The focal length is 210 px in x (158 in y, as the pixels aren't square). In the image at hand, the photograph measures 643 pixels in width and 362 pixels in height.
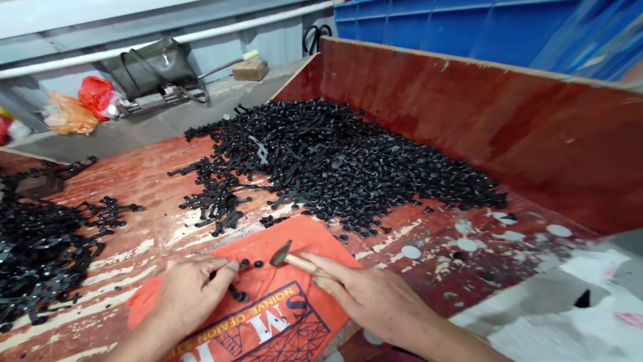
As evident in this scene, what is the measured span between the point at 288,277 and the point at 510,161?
47.7 cm

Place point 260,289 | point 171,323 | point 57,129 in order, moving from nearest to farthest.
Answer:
point 171,323
point 260,289
point 57,129

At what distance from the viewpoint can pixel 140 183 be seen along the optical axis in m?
0.446

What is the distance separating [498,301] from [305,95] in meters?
0.946

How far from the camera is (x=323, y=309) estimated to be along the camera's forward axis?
270mm

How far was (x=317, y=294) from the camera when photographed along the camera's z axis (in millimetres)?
280

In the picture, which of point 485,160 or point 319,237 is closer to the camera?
point 319,237

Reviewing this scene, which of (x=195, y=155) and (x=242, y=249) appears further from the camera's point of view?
(x=195, y=155)

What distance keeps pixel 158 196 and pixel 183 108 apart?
0.376 metres

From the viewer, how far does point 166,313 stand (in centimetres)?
15.7

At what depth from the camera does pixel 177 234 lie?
0.346 m

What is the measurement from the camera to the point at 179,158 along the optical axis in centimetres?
53.0

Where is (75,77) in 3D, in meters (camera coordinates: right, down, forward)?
(-0.671, -0.387, 0.457)

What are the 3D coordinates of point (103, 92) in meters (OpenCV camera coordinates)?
(-0.547, -0.305, 0.433)

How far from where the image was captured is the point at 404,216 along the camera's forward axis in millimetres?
422

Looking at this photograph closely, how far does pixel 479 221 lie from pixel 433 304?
8.42 inches

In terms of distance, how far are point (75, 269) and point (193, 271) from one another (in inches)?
13.28

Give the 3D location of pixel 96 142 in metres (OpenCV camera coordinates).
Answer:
(-0.673, -0.162, 0.492)

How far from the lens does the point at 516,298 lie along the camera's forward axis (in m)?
0.609

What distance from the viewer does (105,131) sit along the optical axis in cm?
48.6

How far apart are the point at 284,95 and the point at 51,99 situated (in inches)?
24.44

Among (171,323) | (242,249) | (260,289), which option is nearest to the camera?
(171,323)
